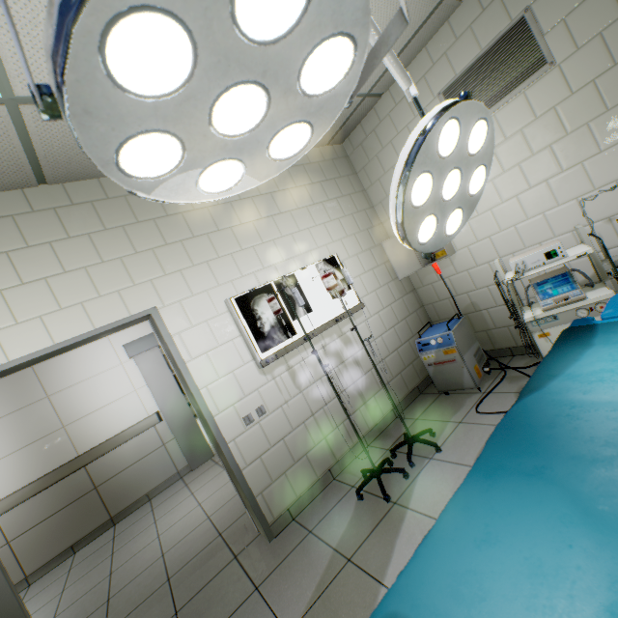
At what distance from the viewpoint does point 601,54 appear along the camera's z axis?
221 cm

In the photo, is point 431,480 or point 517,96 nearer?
point 431,480

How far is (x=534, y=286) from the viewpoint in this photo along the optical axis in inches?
98.7

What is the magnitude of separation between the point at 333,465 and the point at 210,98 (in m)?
3.06

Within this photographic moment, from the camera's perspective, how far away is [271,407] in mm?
2805

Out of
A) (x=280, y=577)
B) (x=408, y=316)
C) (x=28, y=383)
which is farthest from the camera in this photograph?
(x=28, y=383)

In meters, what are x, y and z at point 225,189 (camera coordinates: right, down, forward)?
(-0.24, -0.34, 0.88)

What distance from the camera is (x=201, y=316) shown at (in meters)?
2.69

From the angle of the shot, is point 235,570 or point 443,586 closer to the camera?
point 443,586

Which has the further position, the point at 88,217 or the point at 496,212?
the point at 496,212

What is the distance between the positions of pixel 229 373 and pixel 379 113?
3.34m

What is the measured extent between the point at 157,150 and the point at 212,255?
7.65ft

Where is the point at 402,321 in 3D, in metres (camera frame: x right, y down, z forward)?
(1.18, 0.15, 3.91)

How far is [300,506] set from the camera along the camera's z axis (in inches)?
106

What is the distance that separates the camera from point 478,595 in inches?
24.9

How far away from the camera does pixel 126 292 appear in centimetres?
245

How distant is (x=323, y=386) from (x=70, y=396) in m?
4.03

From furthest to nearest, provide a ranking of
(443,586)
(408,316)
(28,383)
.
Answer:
(28,383) → (408,316) → (443,586)

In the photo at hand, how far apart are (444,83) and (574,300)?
7.63 feet

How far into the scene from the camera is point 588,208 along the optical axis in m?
2.57

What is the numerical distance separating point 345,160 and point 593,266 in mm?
2916

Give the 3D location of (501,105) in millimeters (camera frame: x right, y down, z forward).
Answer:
(1699, -1792, 2725)

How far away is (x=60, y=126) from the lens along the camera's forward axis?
195 centimetres
